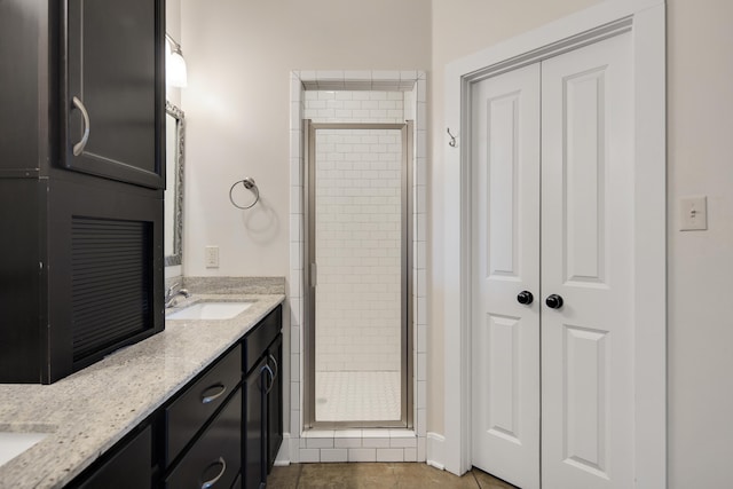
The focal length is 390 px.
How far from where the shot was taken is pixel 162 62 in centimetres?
126

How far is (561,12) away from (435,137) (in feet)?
2.45

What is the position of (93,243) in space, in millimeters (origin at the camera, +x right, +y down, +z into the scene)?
(-693, -3, 981)

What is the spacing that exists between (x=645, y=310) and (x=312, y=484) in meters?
1.66

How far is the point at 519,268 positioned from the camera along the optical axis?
182 cm

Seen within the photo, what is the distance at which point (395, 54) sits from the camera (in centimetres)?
210

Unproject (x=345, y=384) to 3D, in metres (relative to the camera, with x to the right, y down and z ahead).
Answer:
(-0.16, 1.04, 2.87)

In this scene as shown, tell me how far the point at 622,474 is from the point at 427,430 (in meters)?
0.88

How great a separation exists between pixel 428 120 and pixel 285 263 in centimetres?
110

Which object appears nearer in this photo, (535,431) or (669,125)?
(669,125)

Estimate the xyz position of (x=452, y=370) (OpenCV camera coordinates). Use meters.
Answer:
(0.44, 0.64, 1.96)

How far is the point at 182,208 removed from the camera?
2107 millimetres

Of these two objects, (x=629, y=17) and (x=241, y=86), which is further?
(x=241, y=86)

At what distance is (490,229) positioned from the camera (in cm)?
191

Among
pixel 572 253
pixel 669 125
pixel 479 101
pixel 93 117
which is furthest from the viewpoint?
pixel 479 101

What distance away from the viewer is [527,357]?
1798 millimetres

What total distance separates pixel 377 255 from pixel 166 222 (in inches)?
65.7

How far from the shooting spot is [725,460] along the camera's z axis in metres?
1.25

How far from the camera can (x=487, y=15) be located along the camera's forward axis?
1.86 meters

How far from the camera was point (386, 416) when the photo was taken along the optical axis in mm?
2371

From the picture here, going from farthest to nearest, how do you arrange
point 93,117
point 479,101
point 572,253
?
point 479,101, point 572,253, point 93,117

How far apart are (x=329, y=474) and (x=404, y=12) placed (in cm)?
247

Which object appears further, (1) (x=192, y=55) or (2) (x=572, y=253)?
(1) (x=192, y=55)
